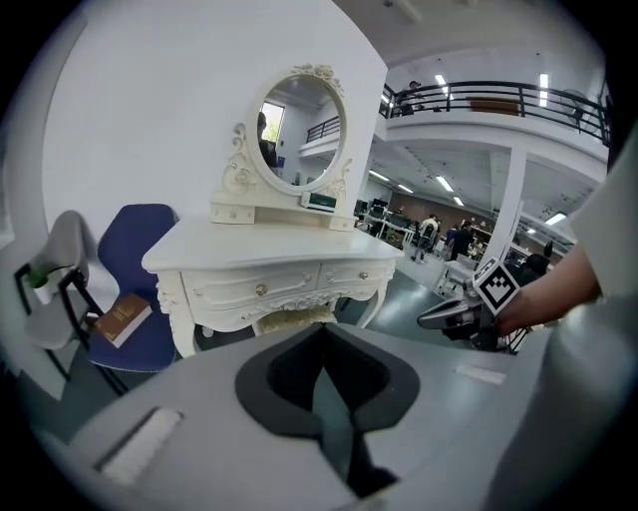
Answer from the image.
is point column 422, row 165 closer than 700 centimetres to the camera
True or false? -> True
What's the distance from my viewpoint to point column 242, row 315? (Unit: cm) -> 39.0
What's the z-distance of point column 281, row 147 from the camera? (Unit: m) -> 0.602
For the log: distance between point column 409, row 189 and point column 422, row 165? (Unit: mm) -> 1359
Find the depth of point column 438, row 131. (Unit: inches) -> 64.1
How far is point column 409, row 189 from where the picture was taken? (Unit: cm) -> 473.8
